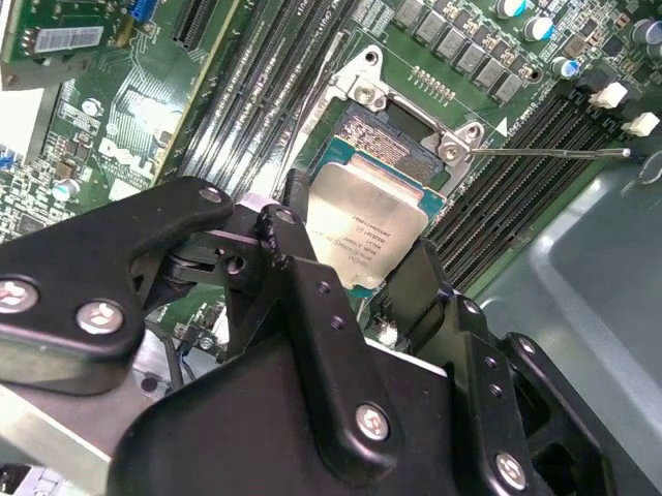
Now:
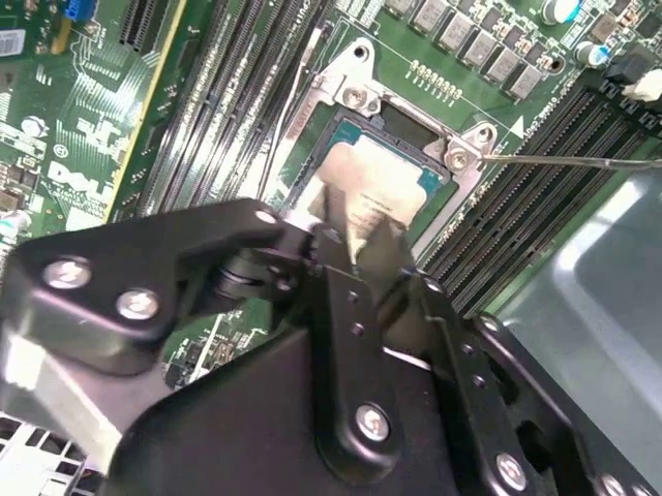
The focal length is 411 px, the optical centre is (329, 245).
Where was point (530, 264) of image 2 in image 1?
[510, 247]
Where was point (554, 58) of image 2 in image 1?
[534, 69]
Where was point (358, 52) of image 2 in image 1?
[369, 57]
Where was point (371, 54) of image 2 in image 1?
[380, 59]
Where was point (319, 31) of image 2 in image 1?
[337, 38]
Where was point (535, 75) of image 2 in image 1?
[516, 83]
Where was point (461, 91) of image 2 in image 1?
[455, 93]
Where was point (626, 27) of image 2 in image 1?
[593, 46]
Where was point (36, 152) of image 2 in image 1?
[91, 129]
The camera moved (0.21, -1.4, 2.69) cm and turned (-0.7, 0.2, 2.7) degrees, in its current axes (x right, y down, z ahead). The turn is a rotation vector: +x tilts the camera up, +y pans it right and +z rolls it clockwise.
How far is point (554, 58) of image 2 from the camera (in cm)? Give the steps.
Same point in image 1: (534, 69)
Lens distortion: small
Corrected for the turn = (534, 69) rotated by (0.7, -0.2, -2.7) degrees = (525, 54)
Parallax in x = 525 − 554 = -29 px
Pixels from centre = 525 − 329 = 196 px
Depth = (focal length × move right − pixels from centre × move ahead) / parallax = (411 × 0.21 − 196 × 2.69) / (-29) = (86.31 − 527.24) / (-29) = -440.93 / (-29) = 15.2 cm
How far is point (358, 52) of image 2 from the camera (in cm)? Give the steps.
Same point in image 1: (369, 57)
Lens distortion: small
Corrected for the turn = (369, 57) rotated by (0.7, -0.2, -2.7) degrees = (359, 49)
Parallax in y = 49 − 52 = -3 px, too small to triangulate
Depth by eye ≈ 14.4 cm
